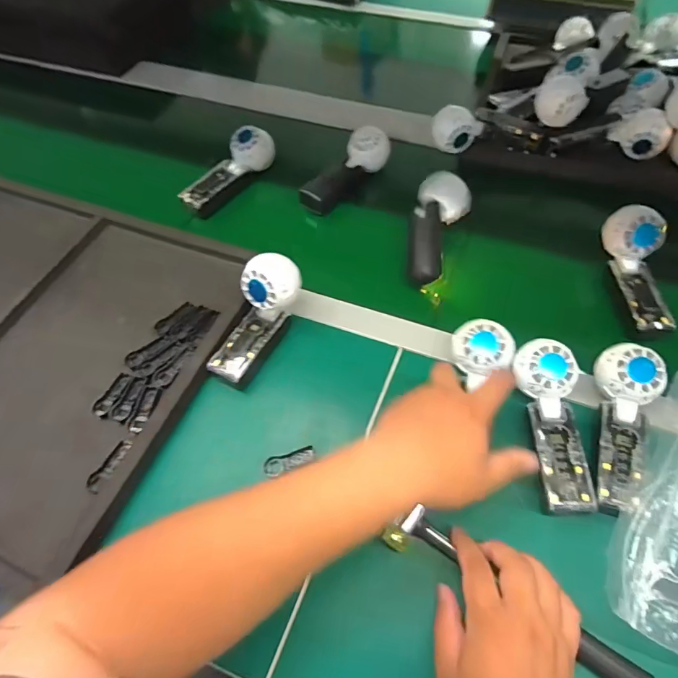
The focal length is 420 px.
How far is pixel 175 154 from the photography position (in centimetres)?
170.1

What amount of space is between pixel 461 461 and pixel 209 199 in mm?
536

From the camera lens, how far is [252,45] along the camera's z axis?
59.12 inches

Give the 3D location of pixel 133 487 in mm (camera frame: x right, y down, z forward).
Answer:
(-204, 151, 435)

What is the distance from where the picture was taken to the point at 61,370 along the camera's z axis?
1.706 ft

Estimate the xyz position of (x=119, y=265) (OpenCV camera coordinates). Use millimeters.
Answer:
(-292, -98, 596)

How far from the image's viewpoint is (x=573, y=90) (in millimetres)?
583

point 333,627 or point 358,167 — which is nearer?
point 333,627

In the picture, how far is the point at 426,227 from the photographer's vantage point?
548 millimetres

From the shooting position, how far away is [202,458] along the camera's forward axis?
1.539ft

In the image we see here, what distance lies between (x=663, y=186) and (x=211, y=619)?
0.808 metres

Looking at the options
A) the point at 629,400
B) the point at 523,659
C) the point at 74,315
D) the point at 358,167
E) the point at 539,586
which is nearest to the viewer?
the point at 523,659

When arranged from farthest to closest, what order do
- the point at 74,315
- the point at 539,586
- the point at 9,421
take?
the point at 74,315 → the point at 9,421 → the point at 539,586

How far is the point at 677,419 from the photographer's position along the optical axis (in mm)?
350

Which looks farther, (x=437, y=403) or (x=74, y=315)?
(x=74, y=315)

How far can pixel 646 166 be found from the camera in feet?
2.020

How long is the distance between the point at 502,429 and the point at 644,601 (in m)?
0.186

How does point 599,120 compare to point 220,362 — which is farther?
point 599,120

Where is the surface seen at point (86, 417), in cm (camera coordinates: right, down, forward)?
(-27.2, 8.8, 47.9)

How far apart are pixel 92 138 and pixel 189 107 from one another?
59.5 centimetres

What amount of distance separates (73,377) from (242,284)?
0.230 metres

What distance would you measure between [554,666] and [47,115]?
1840mm

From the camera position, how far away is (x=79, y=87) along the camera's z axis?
1.390 m
